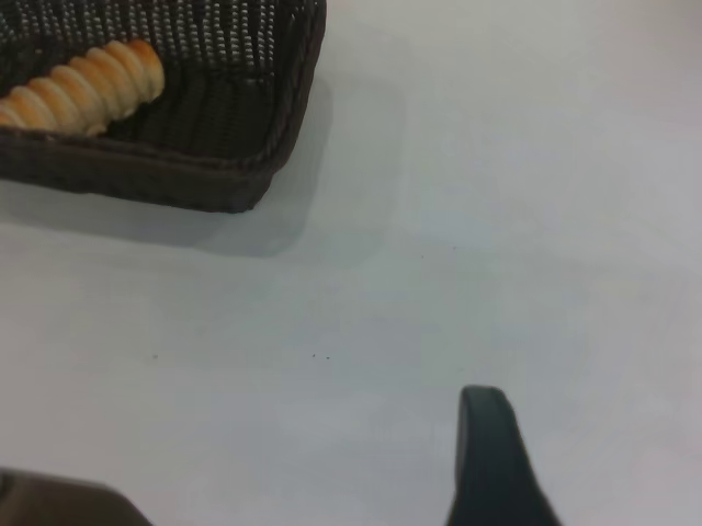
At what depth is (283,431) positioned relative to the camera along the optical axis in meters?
0.433

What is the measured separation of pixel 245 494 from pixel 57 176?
262mm

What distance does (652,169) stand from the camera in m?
0.553

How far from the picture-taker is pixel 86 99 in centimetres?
48.7

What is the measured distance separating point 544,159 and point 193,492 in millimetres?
373

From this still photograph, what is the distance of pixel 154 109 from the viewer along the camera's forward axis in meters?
0.554

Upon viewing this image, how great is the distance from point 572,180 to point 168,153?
320 millimetres

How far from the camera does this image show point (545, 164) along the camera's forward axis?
0.552 m

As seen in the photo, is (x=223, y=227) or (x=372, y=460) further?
(x=223, y=227)

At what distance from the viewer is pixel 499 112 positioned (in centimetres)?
58.0

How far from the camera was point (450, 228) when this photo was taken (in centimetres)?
51.7

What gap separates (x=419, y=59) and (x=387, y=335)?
0.279m

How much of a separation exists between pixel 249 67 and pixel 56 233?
8.32 inches

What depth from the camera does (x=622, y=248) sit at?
513mm

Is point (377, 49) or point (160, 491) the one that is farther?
point (377, 49)

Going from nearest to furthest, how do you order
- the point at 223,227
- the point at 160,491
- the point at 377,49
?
the point at 160,491
the point at 223,227
the point at 377,49

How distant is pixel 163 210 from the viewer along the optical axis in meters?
0.516

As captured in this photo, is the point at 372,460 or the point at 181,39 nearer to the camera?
the point at 372,460

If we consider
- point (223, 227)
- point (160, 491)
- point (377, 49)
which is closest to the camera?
point (160, 491)

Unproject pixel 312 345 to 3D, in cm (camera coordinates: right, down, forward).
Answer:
(-2.3, 5.4, 46.4)

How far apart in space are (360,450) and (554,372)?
0.475 feet

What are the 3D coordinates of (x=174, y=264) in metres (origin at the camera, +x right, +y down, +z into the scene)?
(-0.125, -0.003, 0.493)

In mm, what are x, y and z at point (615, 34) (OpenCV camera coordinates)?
(255, -221, 635)
